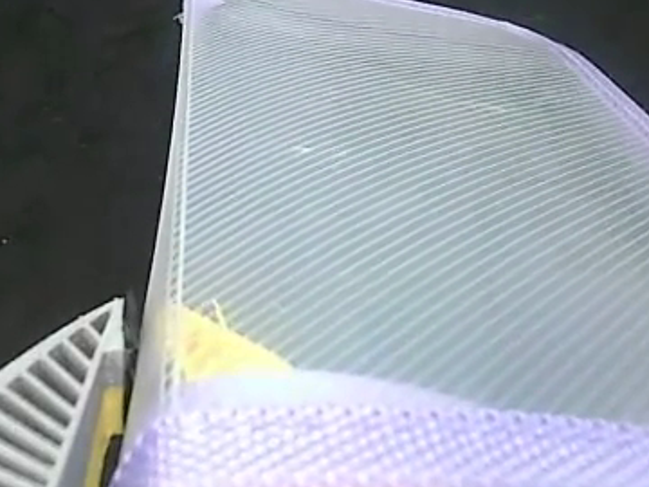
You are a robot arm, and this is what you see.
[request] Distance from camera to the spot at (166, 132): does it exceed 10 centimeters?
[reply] yes
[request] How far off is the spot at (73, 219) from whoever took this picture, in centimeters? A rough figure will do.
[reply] about 25 centimeters
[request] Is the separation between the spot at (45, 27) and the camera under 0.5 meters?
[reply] yes
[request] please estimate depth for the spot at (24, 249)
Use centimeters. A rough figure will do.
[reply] about 24 centimeters
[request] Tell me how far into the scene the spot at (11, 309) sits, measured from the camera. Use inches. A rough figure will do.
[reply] about 9 inches
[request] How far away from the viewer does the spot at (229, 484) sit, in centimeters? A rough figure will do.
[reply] about 9 centimeters
